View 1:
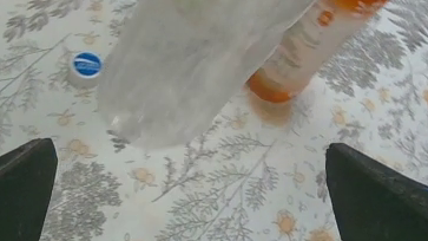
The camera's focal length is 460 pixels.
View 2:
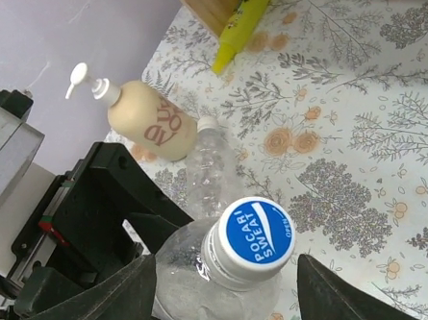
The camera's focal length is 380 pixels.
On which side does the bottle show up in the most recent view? Left
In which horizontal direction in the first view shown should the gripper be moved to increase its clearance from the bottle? Left
